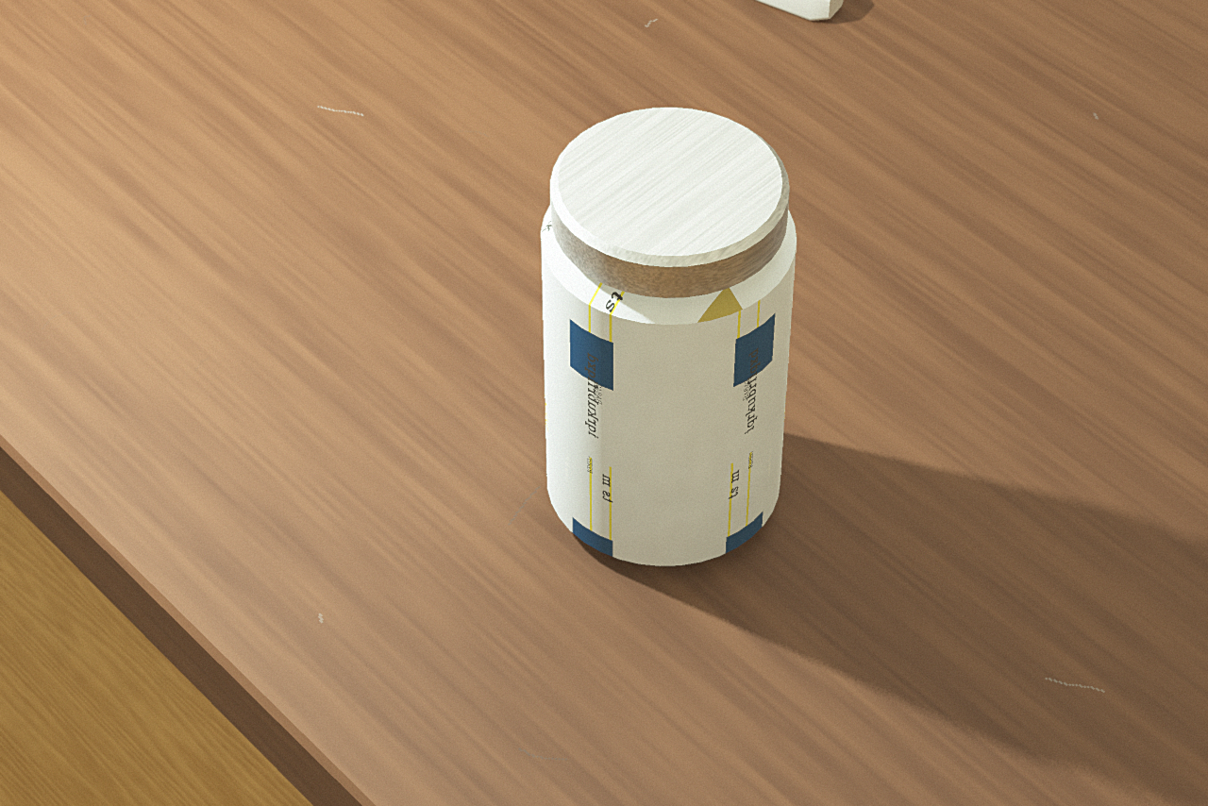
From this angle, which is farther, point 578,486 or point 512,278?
point 512,278

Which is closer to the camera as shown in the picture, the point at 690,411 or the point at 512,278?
the point at 690,411

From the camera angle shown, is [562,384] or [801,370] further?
[801,370]

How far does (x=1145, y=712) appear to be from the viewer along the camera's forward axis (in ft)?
2.448

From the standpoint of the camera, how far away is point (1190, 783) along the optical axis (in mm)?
729

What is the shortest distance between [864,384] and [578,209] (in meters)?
0.160

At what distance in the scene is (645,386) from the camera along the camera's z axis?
723 mm

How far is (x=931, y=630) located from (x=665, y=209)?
0.150m

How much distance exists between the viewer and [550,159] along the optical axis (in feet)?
2.977

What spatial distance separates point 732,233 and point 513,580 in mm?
137

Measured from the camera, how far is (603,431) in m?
0.742

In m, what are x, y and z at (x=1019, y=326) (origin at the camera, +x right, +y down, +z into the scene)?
(0.131, -0.024, 0.852)

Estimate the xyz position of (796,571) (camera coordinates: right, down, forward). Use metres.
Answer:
(0.056, 0.049, 0.782)

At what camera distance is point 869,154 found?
2.983ft

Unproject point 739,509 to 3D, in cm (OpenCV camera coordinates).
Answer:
(3.8, 3.0, 76.8)

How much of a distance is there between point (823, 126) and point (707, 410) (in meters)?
0.216

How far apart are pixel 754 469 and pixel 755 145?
0.095 metres

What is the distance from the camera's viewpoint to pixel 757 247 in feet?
2.305

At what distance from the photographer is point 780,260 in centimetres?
72.0

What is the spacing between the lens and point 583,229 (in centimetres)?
70.2

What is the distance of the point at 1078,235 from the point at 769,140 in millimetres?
109
